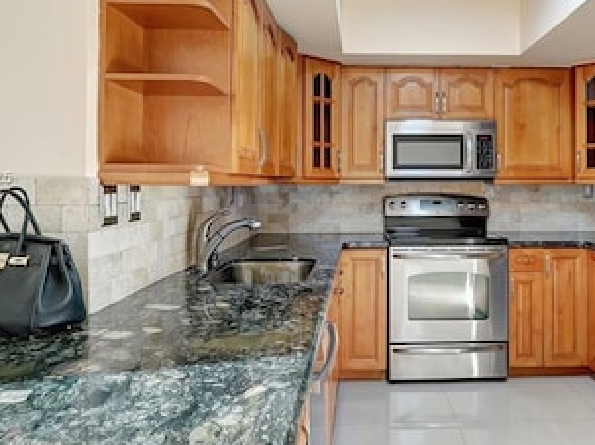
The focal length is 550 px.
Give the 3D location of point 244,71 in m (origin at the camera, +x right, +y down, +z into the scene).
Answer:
(-0.18, -0.56, 2.06)

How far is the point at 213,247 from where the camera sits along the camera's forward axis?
96.3 inches

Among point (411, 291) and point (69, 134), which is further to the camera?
point (411, 291)

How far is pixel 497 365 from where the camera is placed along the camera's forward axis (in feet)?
11.2

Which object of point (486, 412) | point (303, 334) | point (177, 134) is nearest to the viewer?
point (303, 334)

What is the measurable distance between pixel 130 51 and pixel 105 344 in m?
0.94

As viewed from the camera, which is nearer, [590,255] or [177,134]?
[177,134]

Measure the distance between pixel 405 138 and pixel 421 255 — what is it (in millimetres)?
809

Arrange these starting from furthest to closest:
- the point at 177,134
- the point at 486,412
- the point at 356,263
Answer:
the point at 356,263
the point at 486,412
the point at 177,134

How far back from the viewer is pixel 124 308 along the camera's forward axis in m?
1.77

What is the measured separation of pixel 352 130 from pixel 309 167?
0.40 m

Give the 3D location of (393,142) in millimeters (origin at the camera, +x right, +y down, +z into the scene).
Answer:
(660, -546, 3632)

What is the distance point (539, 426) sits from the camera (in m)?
2.74

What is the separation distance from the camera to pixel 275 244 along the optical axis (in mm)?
3610

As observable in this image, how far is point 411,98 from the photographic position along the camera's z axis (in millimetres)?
3647

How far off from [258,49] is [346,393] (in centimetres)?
209

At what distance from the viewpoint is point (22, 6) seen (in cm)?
165

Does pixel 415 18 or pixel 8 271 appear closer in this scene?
pixel 8 271

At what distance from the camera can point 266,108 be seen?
2.60 m

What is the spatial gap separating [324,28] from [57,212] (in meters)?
1.78

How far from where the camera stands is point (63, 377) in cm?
120

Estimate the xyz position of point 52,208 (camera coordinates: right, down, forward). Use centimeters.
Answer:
(-66, -5, 167)

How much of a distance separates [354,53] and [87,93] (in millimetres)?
2082
